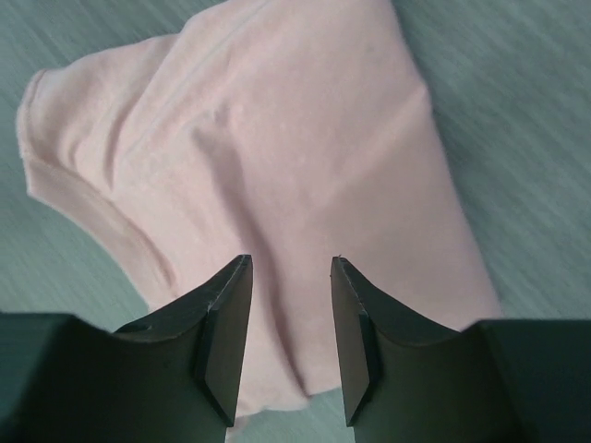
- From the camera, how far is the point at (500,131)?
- around 7.8 inches
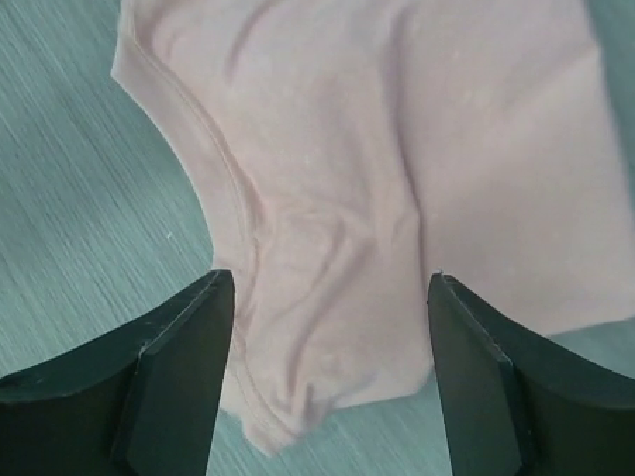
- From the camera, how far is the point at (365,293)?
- around 11.7 inches
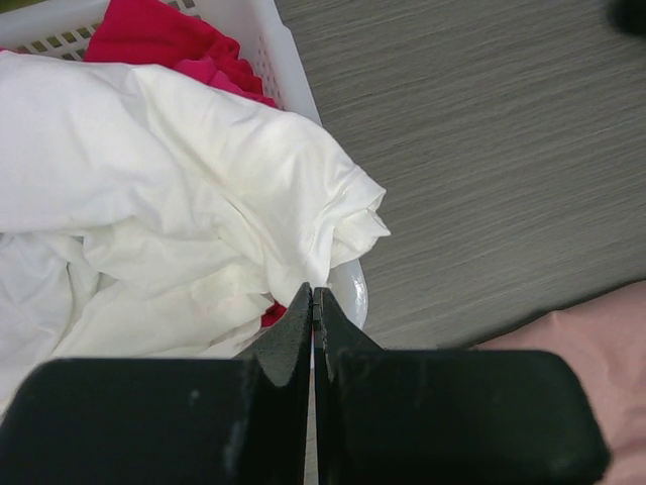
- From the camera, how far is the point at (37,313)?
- around 8.6 inches
